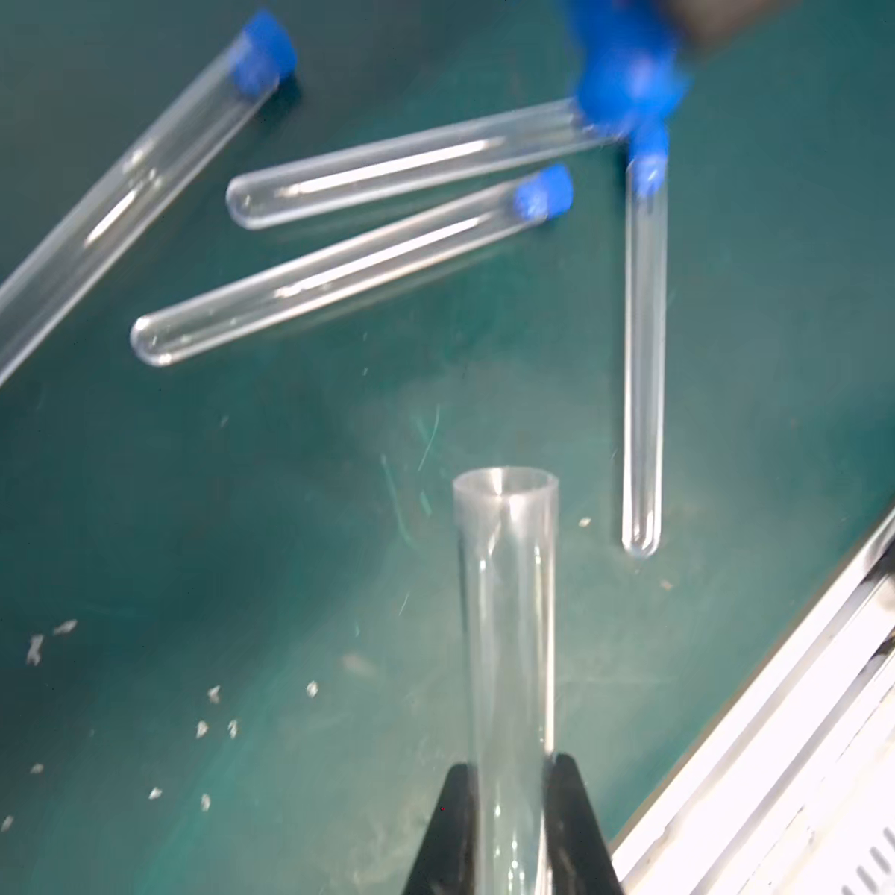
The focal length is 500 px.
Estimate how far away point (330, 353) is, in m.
0.179
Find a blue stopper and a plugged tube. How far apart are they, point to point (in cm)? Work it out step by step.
Blue stopper: at (543, 194), depth ≈ 19.1 cm
Plugged tube: at (294, 191), depth ≈ 17.5 cm
Gap in the image plane ≈ 8.8 cm
Depth gap = 19.1 - 17.5 = 1.6 cm
Total distance = √(gap in the image plane² + depth gap²) = √(8.8² + 1.6²) = 8.9 cm
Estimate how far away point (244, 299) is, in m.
0.171
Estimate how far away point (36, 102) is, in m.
0.156
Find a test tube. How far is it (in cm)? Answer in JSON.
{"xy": [220, 101], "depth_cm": 16.9}
